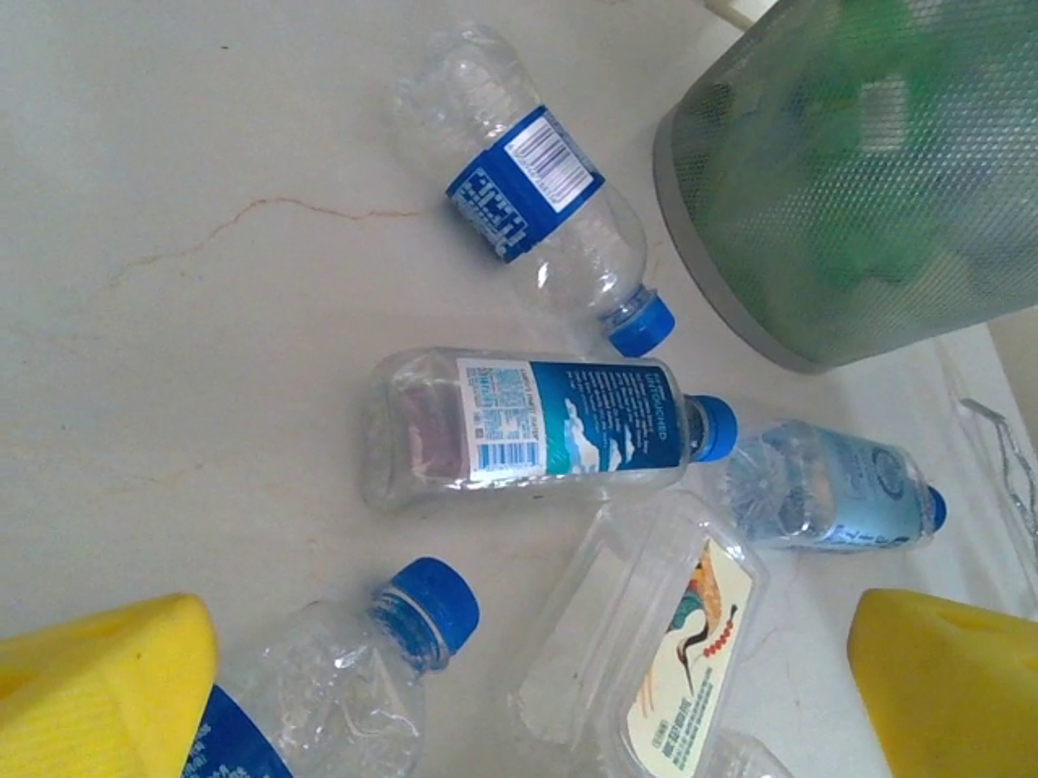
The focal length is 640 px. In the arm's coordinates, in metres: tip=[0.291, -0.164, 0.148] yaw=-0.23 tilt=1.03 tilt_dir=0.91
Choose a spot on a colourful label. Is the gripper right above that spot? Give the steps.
Colourful label: pixel (672, 712)
Going straight down, the gripper lands at: (325, 652)
Offset right in the image ≈ 0.104 m
Offset up in the image ≈ -0.016 m
Image right, in the arm's axes = (cos(yaw), sin(yaw)) = (cos(-0.23), sin(-0.23)) = (0.974, -0.228)
Image up, in the arm's axes = (-sin(yaw), cos(yaw)) = (0.228, 0.974)
Move = offset right · image right + offset up · image up = 0.104 · (0.974, -0.228) + (-0.016) · (0.228, 0.974) = (0.098, -0.039) m
New position = tip + move = (0.291, -0.164) + (0.098, -0.039) = (0.389, -0.203) m
Length of the move = √(0.098² + (-0.039)²) = 0.105 m
Lined up (within 0.02 m)? 0.105 ≥ 0.02, so no
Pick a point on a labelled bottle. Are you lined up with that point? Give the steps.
Labelled bottle: pixel (459, 420)
Going straight down, the gripper lands at: (325, 652)
Offset right in the image ≈ 0.032 m
Offset up in the image ≈ 0.068 m
Image right, in the arm's axes = (cos(yaw), sin(yaw)) = (cos(-0.23), sin(-0.23)) = (0.974, -0.228)
Image up, in the arm's axes = (-sin(yaw), cos(yaw)) = (0.228, 0.974)
Move = offset right · image right + offset up · image up = 0.032 · (0.974, -0.228) + 0.068 · (0.228, 0.974) = (0.047, 0.059) m
New position = tip + move = (0.291, -0.164) + (0.047, 0.059) = (0.338, -0.105) m
Length of the move = √(0.047² + 0.059²) = 0.075 m
Lined up (within 0.02 m)? 0.075 ≥ 0.02, so no
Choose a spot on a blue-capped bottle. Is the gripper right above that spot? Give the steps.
Blue-capped bottle: pixel (474, 120)
Going straight down, the gripper lands at: (325, 652)
Offset right in the image ≈ 0.030 m
Offset up in the image ≈ 0.195 m
Image right, in the arm's axes = (cos(yaw), sin(yaw)) = (cos(-0.23), sin(-0.23)) = (0.974, -0.228)
Image up, in the arm's axes = (-sin(yaw), cos(yaw)) = (0.228, 0.974)
Move = offset right · image right + offset up · image up = 0.030 · (0.974, -0.228) + 0.195 · (0.228, 0.974) = (0.074, 0.183) m
New position = tip + move = (0.291, -0.164) + (0.074, 0.183) = (0.365, 0.019) m
Length of the move = √(0.074² + 0.183²) = 0.197 m
Lined up (within 0.02 m)? 0.197 ≥ 0.02, so no
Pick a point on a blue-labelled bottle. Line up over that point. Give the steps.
Blue-labelled bottle: pixel (802, 485)
Going straight down, the gripper lands at: (325, 652)
Offset right in the image ≈ 0.209 m
Offset up in the image ≈ 0.076 m
Image right, in the arm's axes = (cos(yaw), sin(yaw)) = (cos(-0.23), sin(-0.23)) = (0.974, -0.228)
Image up, in the arm's axes = (-sin(yaw), cos(yaw)) = (0.228, 0.974)
Move = offset right · image right + offset up · image up = 0.209 · (0.974, -0.228) + 0.076 · (0.228, 0.974) = (0.221, 0.026) m
New position = tip + move = (0.291, -0.164) + (0.221, 0.026) = (0.512, -0.138) m
Length of the move = √(0.221² + 0.026²) = 0.223 m
Lined up to begin with (within 0.02 m)? 0.223 ≥ 0.02, so no
